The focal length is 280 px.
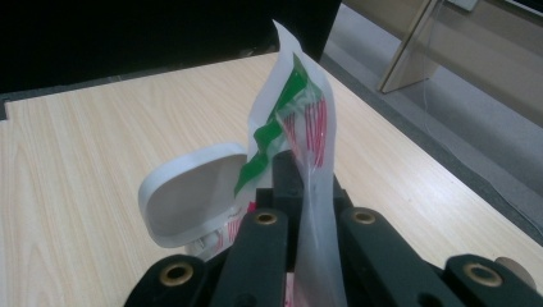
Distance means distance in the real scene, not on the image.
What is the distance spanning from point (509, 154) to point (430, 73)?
2.397ft

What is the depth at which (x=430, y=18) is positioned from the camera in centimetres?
145.2

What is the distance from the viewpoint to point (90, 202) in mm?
310

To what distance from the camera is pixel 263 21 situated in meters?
1.01

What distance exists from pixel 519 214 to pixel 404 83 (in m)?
0.98

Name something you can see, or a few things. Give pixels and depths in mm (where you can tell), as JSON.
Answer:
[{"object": "bag", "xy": [301, 122]}, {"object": "lid", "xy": [194, 192], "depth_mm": 164}]

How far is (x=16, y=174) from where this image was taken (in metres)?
0.32

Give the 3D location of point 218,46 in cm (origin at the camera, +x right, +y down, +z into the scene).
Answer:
(-18.3, -37.1, 96.3)

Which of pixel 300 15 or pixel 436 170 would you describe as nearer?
pixel 436 170

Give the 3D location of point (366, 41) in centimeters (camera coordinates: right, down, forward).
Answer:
(81.0, -95.0, 234.6)

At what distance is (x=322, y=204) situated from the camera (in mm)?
79

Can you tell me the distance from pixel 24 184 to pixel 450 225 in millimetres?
532

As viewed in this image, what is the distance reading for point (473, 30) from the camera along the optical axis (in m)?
1.33

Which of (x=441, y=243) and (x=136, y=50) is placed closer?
(x=441, y=243)

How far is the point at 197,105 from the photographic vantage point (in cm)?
44.7

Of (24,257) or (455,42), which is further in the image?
(455,42)

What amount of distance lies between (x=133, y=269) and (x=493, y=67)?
5.543ft

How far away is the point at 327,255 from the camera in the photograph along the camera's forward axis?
7.0cm
